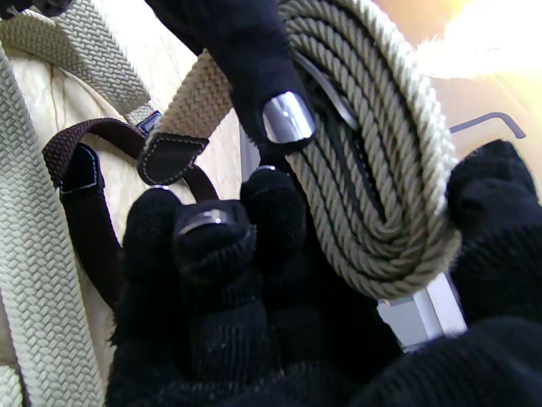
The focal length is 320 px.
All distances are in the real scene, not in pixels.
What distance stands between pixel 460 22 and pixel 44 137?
0.67m

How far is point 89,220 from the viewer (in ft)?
0.79

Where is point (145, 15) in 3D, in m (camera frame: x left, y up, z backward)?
(0.182, 0.274, -0.475)

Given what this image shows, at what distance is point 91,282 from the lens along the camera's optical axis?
0.24 meters

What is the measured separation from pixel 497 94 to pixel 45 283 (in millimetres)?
580

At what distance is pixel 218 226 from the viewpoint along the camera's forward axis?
74mm

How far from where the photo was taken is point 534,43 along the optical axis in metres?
0.46

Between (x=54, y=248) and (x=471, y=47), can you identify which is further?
(x=471, y=47)

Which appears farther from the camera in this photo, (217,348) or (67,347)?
(67,347)

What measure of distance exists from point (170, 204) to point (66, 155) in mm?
177

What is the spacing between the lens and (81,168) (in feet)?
0.81

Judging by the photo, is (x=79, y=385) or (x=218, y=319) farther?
(x=79, y=385)

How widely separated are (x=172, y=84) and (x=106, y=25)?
23.7 centimetres

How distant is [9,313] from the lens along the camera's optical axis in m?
0.16

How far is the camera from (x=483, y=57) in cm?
49.6

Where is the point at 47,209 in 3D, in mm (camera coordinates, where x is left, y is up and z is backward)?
(127, -3, -189)

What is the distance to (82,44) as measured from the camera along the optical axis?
256mm

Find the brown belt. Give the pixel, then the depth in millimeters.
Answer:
(87,220), 240 millimeters
